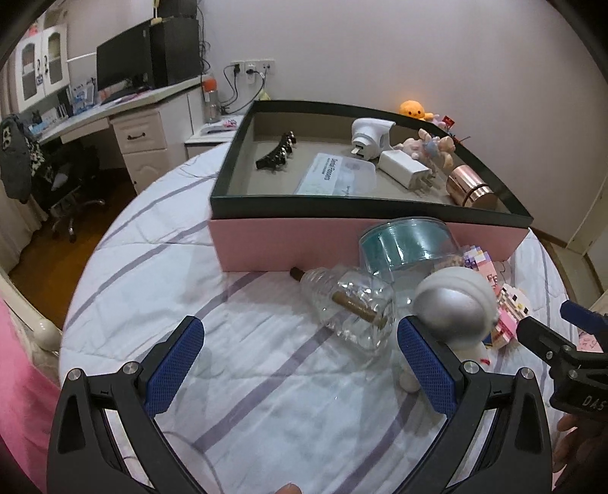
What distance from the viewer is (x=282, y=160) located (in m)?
0.24

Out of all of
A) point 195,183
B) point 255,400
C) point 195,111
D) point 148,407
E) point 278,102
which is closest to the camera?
point 148,407

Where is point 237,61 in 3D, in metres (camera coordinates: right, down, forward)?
(-0.335, -1.039, 0.945)

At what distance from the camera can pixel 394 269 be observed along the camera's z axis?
11.5 cm

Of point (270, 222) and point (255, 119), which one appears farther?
point (255, 119)

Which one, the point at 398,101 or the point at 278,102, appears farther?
the point at 398,101

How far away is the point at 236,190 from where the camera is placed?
0.17 m

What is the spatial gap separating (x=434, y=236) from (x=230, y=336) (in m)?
0.13

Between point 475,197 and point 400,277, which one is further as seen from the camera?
point 475,197

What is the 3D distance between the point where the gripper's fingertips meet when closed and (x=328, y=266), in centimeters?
4.1

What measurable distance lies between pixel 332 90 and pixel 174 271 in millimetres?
1287

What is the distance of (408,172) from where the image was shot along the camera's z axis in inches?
8.77

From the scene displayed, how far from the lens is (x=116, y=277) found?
0.451ft

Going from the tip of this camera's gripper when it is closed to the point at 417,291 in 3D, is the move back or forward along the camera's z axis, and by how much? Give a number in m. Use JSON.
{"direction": "back", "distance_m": 0.035}

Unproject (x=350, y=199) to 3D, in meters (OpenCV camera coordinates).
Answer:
(0.028, -0.027, 0.120)

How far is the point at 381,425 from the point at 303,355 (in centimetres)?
6.0

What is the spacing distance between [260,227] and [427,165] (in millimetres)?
243

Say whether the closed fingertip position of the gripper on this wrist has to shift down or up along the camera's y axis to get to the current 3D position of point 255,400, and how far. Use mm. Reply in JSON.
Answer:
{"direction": "down", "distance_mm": 41}

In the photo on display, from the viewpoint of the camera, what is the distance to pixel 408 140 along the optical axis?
257 millimetres

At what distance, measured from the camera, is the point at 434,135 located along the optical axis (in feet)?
0.95

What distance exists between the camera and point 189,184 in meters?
0.22

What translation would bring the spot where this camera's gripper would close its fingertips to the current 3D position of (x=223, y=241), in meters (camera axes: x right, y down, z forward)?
(-0.044, -0.040, 0.004)

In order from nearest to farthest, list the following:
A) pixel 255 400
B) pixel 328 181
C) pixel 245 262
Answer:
pixel 255 400
pixel 245 262
pixel 328 181

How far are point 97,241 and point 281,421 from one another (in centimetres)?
157.9

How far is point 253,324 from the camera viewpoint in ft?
0.42

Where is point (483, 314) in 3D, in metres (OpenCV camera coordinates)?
(0.079, 0.028, 0.074)

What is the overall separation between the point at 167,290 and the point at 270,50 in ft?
4.35
